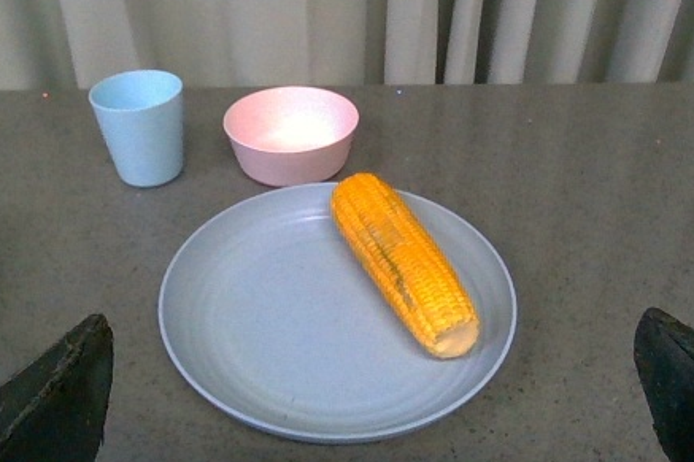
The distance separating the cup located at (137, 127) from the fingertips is 44.3 cm.
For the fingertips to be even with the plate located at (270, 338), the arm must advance 22.4 cm.
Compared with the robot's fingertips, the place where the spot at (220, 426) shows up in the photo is lower.
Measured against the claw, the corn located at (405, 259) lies right.
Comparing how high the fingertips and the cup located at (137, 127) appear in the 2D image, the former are lower.
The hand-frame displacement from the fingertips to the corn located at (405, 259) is 4.5 cm to the right, 16.8 cm down and 24.5 cm forward.
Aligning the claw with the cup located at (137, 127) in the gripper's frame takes 15.6 cm to the left and 14.4 cm down.
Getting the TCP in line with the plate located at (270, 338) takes 4.0 cm to the left and 21.5 cm down.
